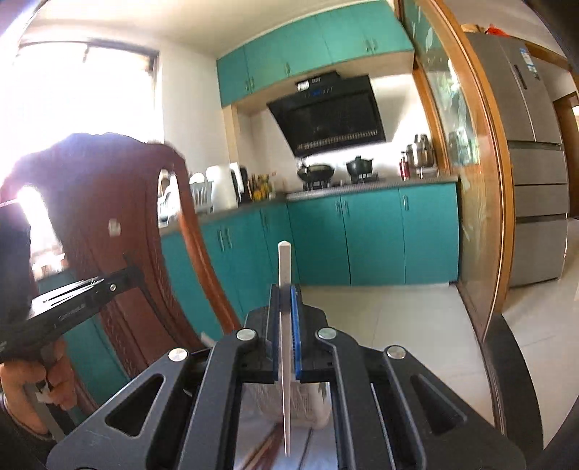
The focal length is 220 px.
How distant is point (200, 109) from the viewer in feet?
5.296

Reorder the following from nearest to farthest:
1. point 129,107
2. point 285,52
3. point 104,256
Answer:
point 104,256 < point 129,107 < point 285,52

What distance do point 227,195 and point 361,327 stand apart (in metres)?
1.089

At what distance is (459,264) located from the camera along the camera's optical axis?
48.19 inches

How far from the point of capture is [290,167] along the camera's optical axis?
7.074 ft

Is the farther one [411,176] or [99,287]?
[411,176]

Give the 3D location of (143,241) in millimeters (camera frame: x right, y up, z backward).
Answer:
(-265, -13, -353)

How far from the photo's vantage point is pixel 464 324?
881mm

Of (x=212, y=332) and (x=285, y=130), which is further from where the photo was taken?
(x=285, y=130)

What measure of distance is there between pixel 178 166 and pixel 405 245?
1.435 m

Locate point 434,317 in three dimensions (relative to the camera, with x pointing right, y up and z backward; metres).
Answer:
(0.882, -0.493, -1.049)

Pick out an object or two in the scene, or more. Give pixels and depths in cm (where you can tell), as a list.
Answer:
- white chopstick (284, 344)
- fridge (532, 152)
- white basket (308, 404): 27.4 cm

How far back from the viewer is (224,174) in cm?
119.5

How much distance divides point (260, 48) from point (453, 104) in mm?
1681

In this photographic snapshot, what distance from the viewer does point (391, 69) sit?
1.383 metres

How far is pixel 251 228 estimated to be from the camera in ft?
4.303

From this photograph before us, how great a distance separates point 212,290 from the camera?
466 millimetres

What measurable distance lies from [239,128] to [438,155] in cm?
181.2
